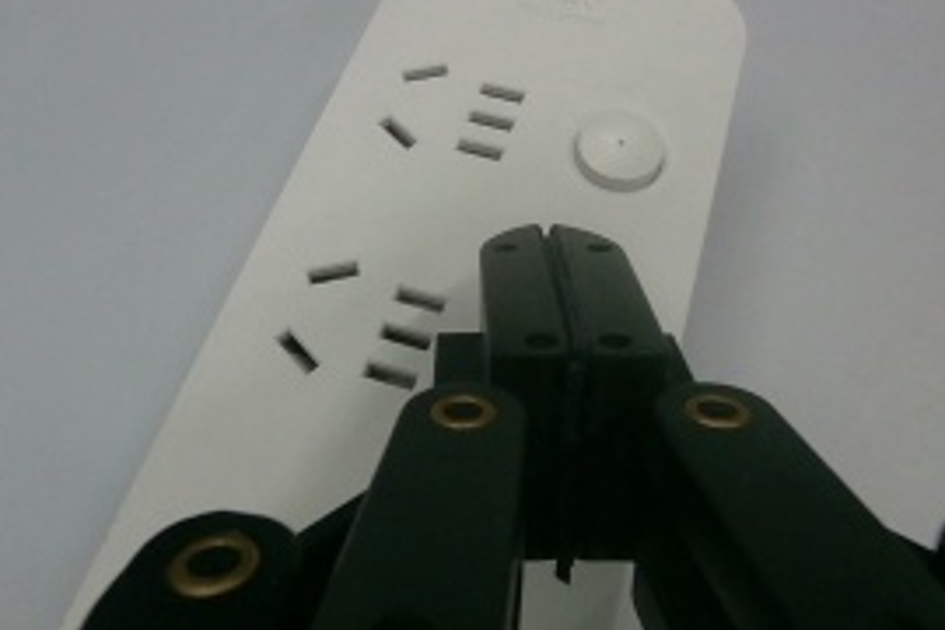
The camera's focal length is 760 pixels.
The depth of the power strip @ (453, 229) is 12.4 centimeters.
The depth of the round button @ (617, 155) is 12.7 centimeters.
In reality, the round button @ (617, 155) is 1.5 centimeters wide.
